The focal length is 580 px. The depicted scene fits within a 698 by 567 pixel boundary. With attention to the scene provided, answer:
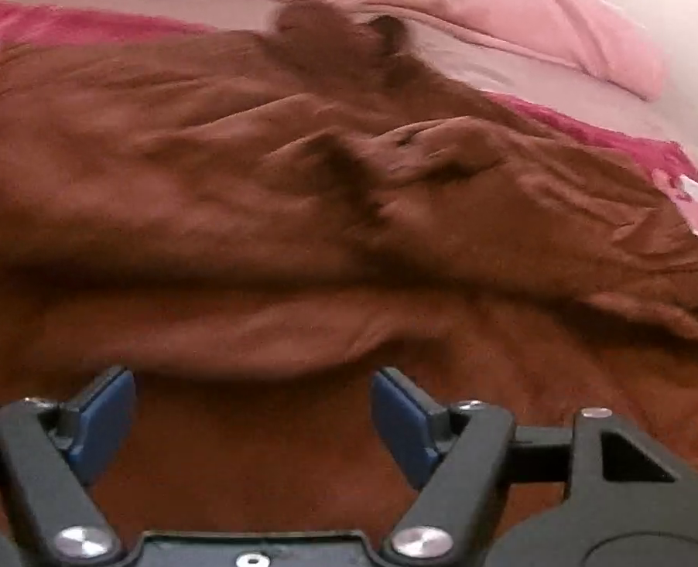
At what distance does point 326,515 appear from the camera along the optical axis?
7.37 inches

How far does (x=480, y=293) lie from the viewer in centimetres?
31.8

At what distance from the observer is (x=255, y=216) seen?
280 millimetres

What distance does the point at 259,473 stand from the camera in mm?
191

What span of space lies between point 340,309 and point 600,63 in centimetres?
97.4

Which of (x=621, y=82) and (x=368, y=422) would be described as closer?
(x=368, y=422)

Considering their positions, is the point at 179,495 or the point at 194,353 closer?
the point at 179,495

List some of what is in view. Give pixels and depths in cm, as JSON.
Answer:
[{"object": "brown garment", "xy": [243, 213], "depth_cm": 27.9}]

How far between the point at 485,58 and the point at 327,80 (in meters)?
0.46

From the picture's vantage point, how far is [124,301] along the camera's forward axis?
223 mm

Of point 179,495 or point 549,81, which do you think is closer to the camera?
point 179,495

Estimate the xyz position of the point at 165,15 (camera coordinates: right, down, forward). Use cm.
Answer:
(-19.8, -29.7, 56.7)

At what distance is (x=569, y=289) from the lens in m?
0.34

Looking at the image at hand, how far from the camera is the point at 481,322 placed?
302 millimetres

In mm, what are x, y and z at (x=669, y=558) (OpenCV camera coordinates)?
(41, 34, 58)

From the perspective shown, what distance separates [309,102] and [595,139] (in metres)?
0.40

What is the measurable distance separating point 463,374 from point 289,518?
0.12 metres

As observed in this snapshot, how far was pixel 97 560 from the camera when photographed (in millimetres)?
55
